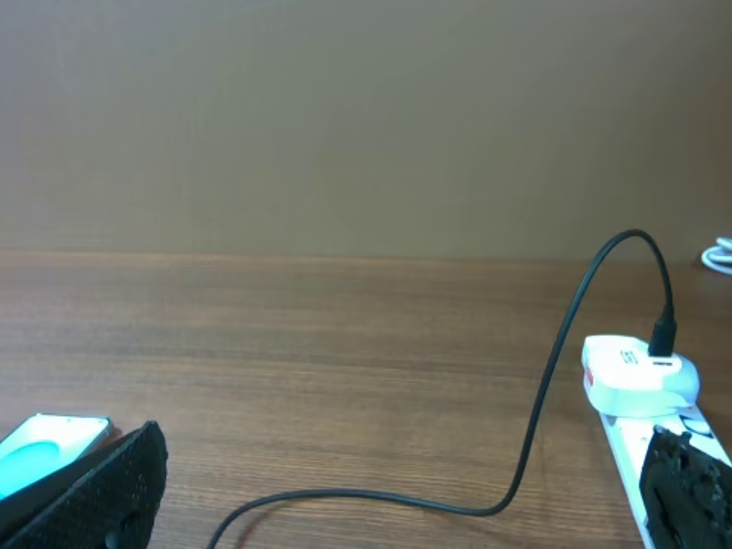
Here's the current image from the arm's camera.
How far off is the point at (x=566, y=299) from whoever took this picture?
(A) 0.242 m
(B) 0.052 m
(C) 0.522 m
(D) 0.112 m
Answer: C
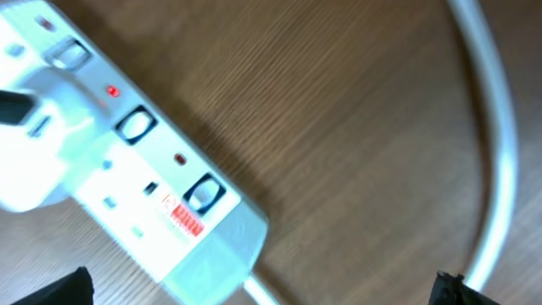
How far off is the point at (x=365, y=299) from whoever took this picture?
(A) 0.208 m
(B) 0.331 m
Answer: A
